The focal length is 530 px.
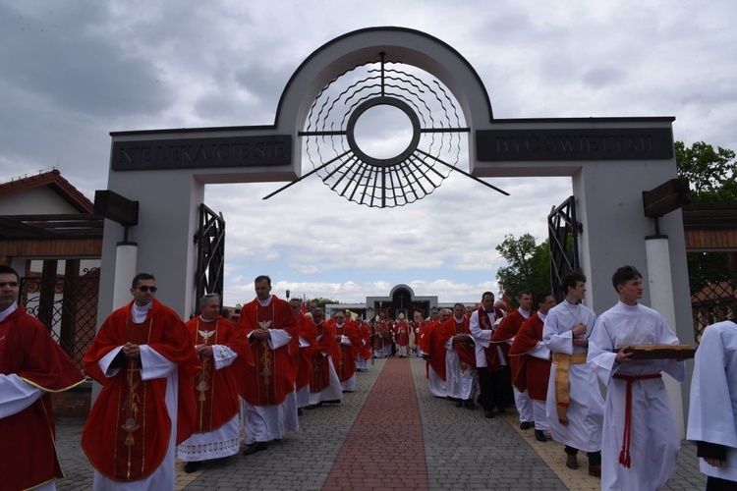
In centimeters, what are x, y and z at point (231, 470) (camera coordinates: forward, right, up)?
(593, -153, -252)

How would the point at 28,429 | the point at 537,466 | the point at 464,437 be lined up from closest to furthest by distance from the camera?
the point at 28,429 → the point at 537,466 → the point at 464,437

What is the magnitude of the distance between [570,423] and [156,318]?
4496mm

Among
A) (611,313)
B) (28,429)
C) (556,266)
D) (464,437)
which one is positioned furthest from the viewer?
(556,266)

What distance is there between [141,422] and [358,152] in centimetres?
528

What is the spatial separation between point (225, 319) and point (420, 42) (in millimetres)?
5207

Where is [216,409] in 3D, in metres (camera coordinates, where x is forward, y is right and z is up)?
(6.20, -1.77, -1.92)

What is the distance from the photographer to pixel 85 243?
350 inches

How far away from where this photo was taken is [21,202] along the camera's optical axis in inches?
548

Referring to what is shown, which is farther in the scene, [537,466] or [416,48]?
[416,48]

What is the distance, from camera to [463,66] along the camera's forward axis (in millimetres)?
8398

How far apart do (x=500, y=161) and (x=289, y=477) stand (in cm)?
538

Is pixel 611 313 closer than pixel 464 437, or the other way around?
pixel 611 313

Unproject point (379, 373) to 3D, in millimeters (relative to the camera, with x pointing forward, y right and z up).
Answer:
(17609, 374, -4249)

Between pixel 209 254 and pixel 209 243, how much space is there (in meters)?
0.21

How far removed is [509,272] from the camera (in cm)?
5244

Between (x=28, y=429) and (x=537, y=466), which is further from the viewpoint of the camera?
(x=537, y=466)

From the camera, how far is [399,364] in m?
21.4

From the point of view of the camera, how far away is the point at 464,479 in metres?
5.40

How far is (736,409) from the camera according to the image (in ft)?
10.2

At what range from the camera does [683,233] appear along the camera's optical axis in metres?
7.69

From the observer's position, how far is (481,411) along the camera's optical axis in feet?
32.4

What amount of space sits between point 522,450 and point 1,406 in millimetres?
5604
